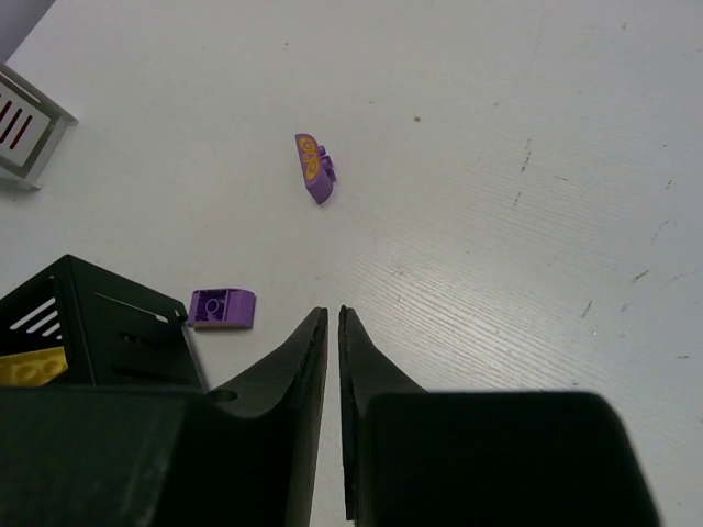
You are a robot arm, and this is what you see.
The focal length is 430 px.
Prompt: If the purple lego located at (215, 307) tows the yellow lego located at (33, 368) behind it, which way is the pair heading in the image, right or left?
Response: right

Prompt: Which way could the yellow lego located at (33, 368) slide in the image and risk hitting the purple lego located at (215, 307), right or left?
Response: right

